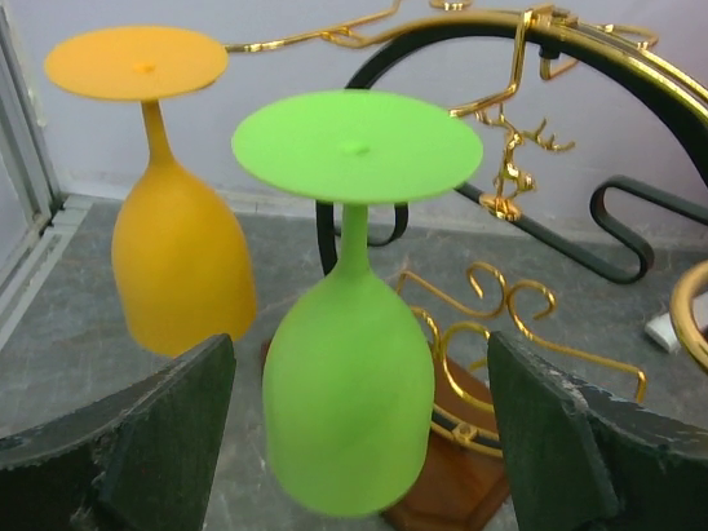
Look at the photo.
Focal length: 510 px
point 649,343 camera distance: 48.2cm
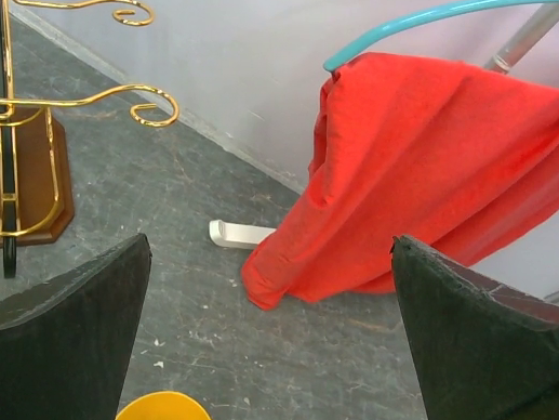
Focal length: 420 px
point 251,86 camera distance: 61.1cm
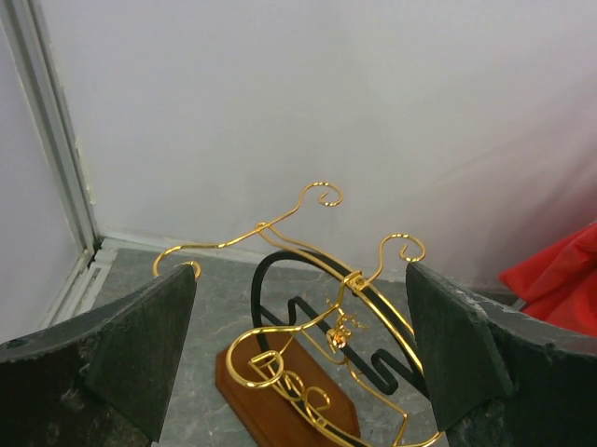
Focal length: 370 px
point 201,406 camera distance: 49.1cm
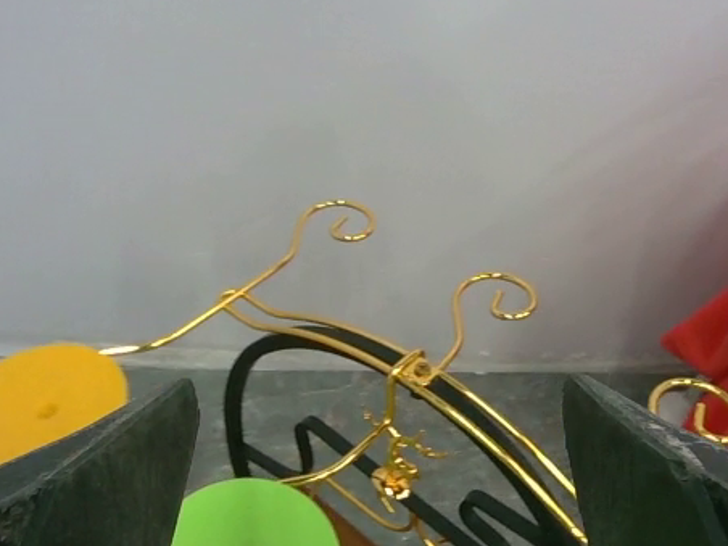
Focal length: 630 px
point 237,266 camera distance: 58.4cm
